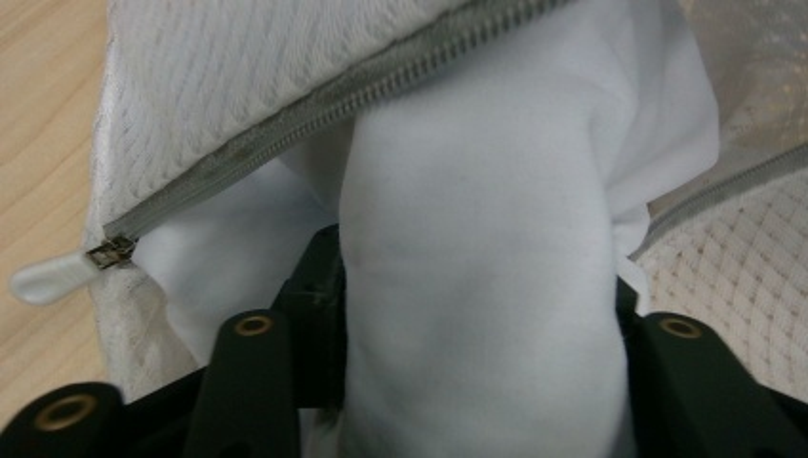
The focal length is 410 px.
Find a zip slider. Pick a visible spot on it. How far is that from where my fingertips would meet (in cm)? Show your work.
Where the fingertips would meet: at (441, 252), depth ~ 11.2 cm
Zip slider: at (46, 281), depth ~ 12.5 cm
Forward = object depth - fingertip depth = 12.5 - 11.2 = 1.3 cm
Right of the fingertips ~ -12.0 cm
Down from the fingertips ~ 1.0 cm
Total distance = sqrt(forward**2 + right**2 + down**2) = sqrt(1.3**2 + (-12.0)**2 + 1.0**2) = 12.1 cm
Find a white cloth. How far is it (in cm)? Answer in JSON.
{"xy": [509, 166], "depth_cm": 6.2}
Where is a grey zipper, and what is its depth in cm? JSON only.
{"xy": [469, 25], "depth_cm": 5.9}
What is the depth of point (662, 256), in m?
0.143
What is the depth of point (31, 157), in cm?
14.4
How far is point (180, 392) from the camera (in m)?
0.067
